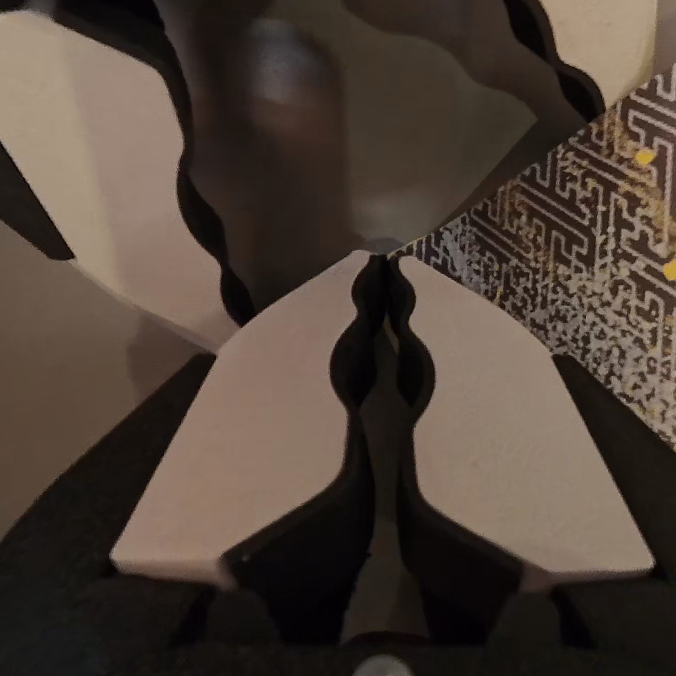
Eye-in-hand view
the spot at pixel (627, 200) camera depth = 10.3 centimetres
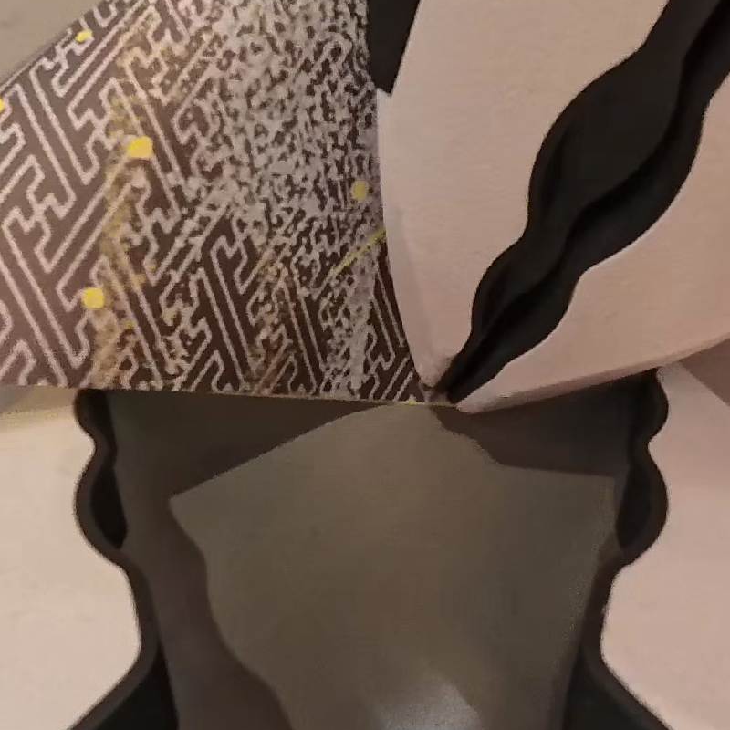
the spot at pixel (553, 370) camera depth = 11.4 centimetres
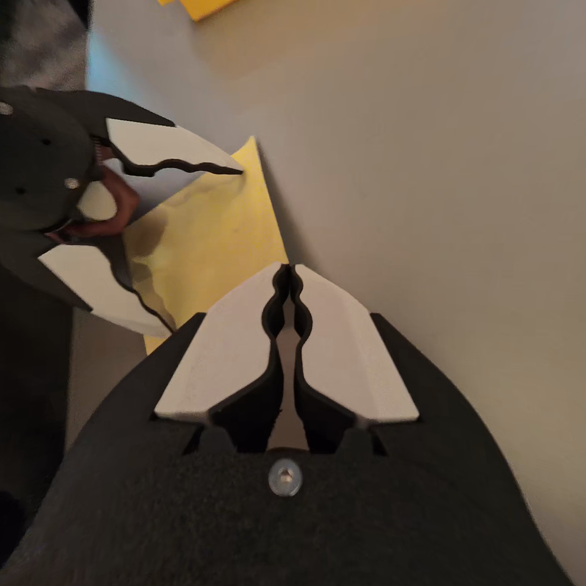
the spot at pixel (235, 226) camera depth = 21.5 centimetres
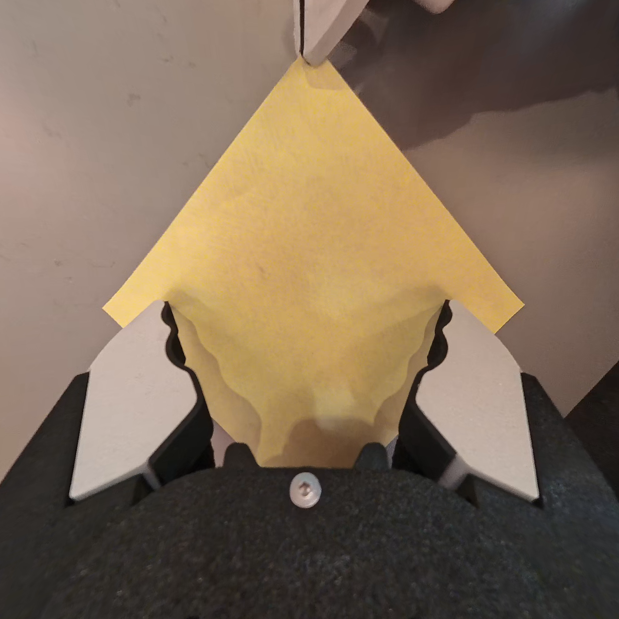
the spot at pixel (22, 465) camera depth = 5.6 centimetres
